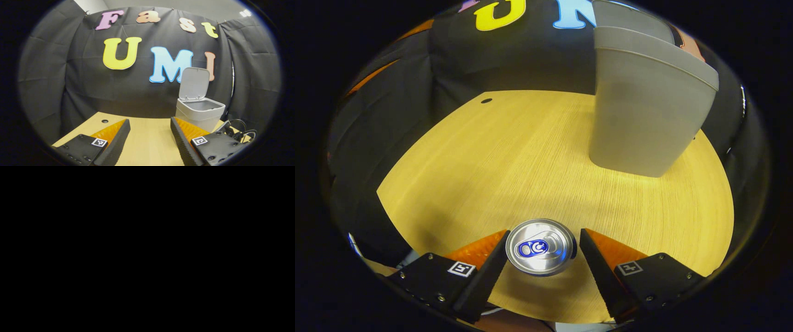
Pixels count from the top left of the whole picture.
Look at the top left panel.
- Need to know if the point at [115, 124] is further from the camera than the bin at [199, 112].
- No
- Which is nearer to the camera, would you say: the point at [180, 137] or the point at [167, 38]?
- The point at [180, 137]
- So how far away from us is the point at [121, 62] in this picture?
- 737 millimetres
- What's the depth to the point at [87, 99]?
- 746 millimetres
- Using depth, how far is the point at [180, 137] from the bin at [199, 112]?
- 286 millimetres
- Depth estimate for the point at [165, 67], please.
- 744 millimetres
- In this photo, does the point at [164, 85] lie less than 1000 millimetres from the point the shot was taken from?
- Yes
